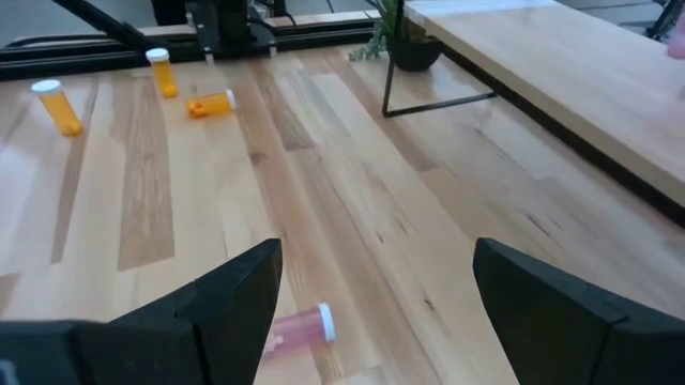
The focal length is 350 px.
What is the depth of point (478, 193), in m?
0.385
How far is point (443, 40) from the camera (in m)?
0.336
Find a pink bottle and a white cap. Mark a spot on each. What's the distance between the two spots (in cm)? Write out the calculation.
Pink bottle: at (305, 329), depth ~ 25.7 cm
White cap: at (46, 87), depth ~ 38.6 cm
Difference in the image plane ~ 38.0 cm
Depth difference = 38.6 - 25.7 = 12.9 cm
Straight-line distance = sqrt(difference in the image plane**2 + depth difference**2) = sqrt(38.0**2 + 12.9**2) = 40.1 cm
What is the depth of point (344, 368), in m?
0.244
